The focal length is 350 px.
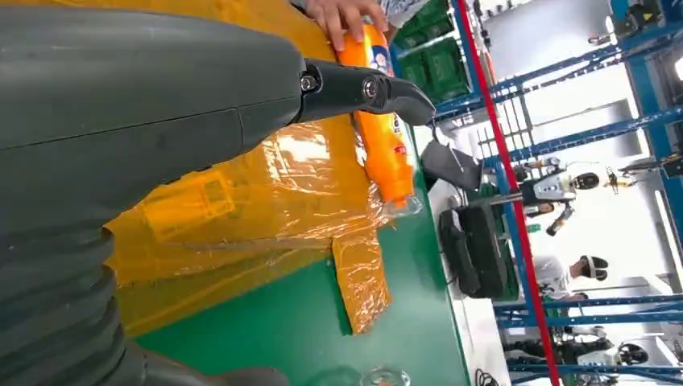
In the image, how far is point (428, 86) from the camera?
2434mm

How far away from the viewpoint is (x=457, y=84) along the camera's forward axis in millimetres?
2352

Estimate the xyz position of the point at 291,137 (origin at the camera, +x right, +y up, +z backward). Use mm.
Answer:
(-61, 64, -381)

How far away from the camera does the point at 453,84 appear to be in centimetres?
236.2

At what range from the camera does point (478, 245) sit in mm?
898

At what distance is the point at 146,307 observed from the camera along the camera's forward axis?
0.214 metres

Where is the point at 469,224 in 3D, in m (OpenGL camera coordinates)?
(0.323, -0.079, -0.912)

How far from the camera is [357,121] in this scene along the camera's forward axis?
50.8 centimetres

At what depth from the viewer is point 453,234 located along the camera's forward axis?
800 mm

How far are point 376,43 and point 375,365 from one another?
0.437 meters

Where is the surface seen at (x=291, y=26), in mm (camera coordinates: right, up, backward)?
(-70, 215, -436)

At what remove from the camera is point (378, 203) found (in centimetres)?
53.6

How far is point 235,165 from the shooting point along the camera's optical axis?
0.977 ft
